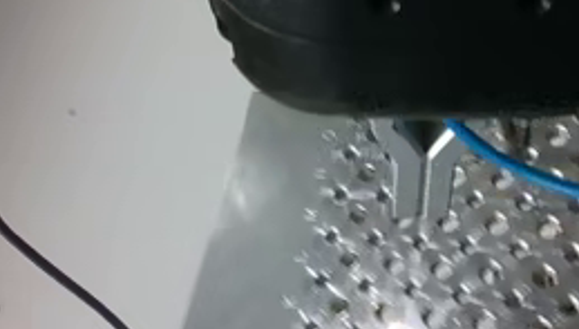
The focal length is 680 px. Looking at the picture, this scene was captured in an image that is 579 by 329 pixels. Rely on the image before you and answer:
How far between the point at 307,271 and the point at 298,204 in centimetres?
3.2

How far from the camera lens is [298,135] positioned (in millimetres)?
325

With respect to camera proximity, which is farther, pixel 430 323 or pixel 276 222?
pixel 276 222

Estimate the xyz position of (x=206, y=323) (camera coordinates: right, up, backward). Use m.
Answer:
(-0.035, -0.069, -0.302)

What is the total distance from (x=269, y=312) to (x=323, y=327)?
0.086 ft

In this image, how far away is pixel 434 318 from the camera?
0.259 metres

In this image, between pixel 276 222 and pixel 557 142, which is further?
pixel 276 222

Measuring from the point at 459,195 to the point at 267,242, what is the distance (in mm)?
88

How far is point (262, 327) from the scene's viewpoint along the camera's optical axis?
0.289 meters

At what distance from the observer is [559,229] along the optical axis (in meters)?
0.252

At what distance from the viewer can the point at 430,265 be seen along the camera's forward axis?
269 mm

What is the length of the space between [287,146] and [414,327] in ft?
0.356

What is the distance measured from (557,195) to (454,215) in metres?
0.041

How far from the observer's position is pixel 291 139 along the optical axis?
0.325m

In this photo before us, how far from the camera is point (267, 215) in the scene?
1.025ft

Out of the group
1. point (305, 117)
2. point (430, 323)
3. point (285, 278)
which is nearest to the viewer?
point (430, 323)

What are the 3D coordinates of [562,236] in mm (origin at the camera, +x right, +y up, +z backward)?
(104, -27, -250)

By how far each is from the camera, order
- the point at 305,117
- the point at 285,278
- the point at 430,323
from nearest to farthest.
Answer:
the point at 430,323
the point at 285,278
the point at 305,117

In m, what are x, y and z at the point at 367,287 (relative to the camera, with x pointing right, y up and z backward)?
(0.032, -0.050, -0.276)

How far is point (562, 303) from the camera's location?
24.0cm

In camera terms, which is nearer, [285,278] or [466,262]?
[466,262]

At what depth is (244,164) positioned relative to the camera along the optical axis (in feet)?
1.087

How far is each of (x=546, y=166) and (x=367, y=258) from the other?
0.082 meters
